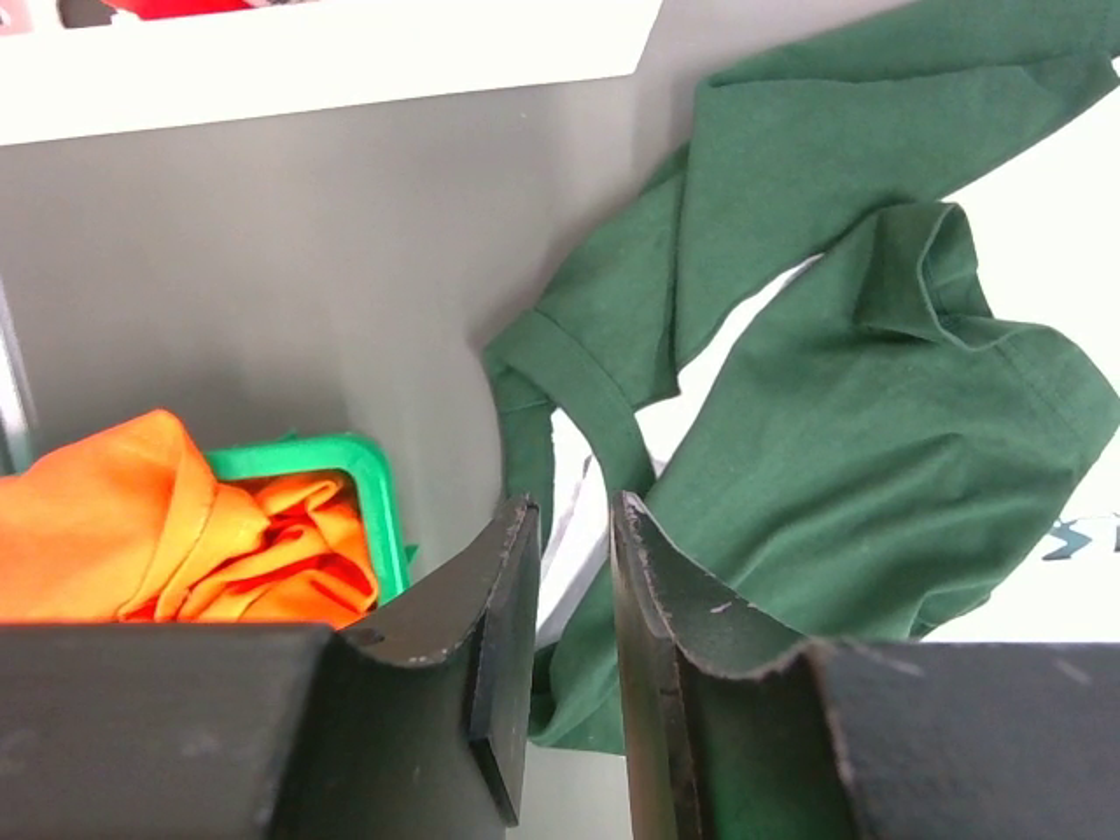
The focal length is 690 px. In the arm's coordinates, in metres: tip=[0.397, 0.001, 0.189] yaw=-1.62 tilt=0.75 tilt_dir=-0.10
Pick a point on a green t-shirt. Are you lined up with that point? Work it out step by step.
Green t-shirt: pixel (840, 440)
Where the gripper would land if lowered straight down: (560, 420)
Error right in the image ≈ 0.118 m
Error up in the image ≈ -0.006 m
Image right, in the arm's axes = (cos(yaw), sin(yaw)) = (cos(-1.62), sin(-1.62)) = (-0.049, -0.999)
Image up, in the arm's axes = (-sin(yaw), cos(yaw)) = (0.999, -0.049)
Move = error right · image right + error up · image up = 0.118 · (-0.049, -0.999) + (-0.006) · (0.999, -0.049) = (-0.012, -0.118) m
Target = tip + move = (0.397, 0.001) + (-0.012, -0.118) = (0.385, -0.117) m
Distance to move = √((-0.012)² + (-0.118)²) = 0.119 m
Lined up (within 0.02 m)? 0.119 ≥ 0.02, so no
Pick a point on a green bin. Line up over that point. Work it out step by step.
Green bin: pixel (377, 482)
Where the gripper would land if lowered straight down: (560, 420)
Error right in the image ≈ -0.070 m
Error up in the image ≈ -0.016 m
Image right, in the arm's axes = (cos(yaw), sin(yaw)) = (cos(-1.62), sin(-1.62)) = (-0.049, -0.999)
Image up, in the arm's axes = (-sin(yaw), cos(yaw)) = (0.999, -0.049)
Move = error right · image right + error up · image up = -0.070 · (-0.049, -0.999) + (-0.016) · (0.999, -0.049) = (-0.013, 0.071) m
Target = tip + move = (0.397, 0.001) + (-0.013, 0.071) = (0.384, 0.072) m
Distance to move = √((-0.013)² + 0.071²) = 0.072 m
Lined up already (within 0.02 m)? 0.072 ≥ 0.02, so no
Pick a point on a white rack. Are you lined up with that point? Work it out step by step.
White rack: pixel (349, 51)
Where the gripper would land if lowered straight down: (560, 420)
Error right in the image ≈ -0.073 m
Error up in the image ≈ 0.136 m
Image right, in the arm's axes = (cos(yaw), sin(yaw)) = (cos(-1.62), sin(-1.62)) = (-0.049, -0.999)
Image up, in the arm's axes = (-sin(yaw), cos(yaw)) = (0.999, -0.049)
Move = error right · image right + error up · image up = -0.073 · (-0.049, -0.999) + 0.136 · (0.999, -0.049) = (0.139, 0.066) m
Target = tip + move = (0.397, 0.001) + (0.139, 0.066) = (0.536, 0.067) m
Distance to move = √(0.139² + 0.066²) = 0.154 m
Lined up (within 0.02 m)? 0.154 ≥ 0.02, so no
